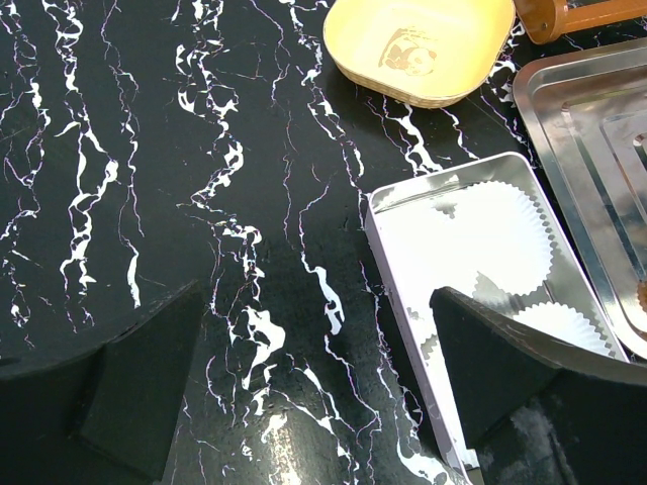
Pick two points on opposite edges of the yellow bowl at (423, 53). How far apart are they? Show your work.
Actual size ≈ 13.6 cm
Opposite edges: (331, 54), (498, 54)
Size in pixels = 498 - 331 = 167 px
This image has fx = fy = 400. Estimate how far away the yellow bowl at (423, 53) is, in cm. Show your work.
Depth = focal length · actual size / size in pixels = 400 · 13.6 / 167 = 32.6 cm
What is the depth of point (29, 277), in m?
0.308
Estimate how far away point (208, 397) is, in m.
0.276
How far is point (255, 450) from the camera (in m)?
0.265
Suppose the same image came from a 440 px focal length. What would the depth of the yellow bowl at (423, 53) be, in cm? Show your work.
Depth = focal length · actual size / size in pixels = 440 · 13.6 / 167 = 35.8 cm
